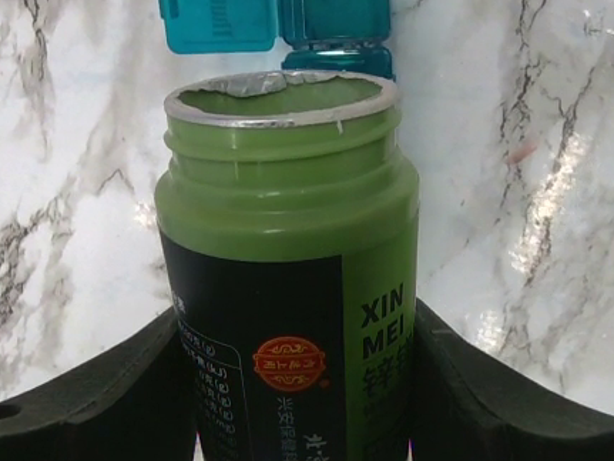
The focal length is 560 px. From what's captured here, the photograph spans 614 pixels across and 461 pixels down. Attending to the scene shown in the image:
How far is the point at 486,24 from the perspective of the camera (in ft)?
0.665

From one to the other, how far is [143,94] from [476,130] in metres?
0.139

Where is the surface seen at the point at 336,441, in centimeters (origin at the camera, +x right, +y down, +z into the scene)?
(0.6, 4.0, 10.4)

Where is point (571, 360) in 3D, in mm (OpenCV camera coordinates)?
(113, 55, 232)

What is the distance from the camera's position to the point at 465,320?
237mm

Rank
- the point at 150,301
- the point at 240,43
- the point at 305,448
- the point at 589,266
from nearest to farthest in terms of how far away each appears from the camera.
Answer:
1. the point at 305,448
2. the point at 240,43
3. the point at 589,266
4. the point at 150,301

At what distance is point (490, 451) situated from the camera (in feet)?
0.202

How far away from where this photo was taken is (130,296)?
271 millimetres

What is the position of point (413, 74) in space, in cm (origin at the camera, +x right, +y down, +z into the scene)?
(4.1, -6.0, 21.3)

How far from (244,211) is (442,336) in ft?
0.158

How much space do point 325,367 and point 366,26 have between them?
0.453 ft

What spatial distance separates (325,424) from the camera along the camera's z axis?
10.1 centimetres

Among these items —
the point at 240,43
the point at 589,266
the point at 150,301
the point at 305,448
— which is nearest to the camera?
the point at 305,448

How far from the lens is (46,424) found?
66 millimetres

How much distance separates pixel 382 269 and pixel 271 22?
0.432 feet

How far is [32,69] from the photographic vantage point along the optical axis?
0.248m

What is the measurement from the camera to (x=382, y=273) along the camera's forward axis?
94mm

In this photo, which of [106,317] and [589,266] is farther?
[106,317]

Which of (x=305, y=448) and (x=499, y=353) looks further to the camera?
(x=499, y=353)

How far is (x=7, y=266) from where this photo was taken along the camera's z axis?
281 mm

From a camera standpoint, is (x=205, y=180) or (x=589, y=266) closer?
(x=205, y=180)

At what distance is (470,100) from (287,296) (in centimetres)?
15.2
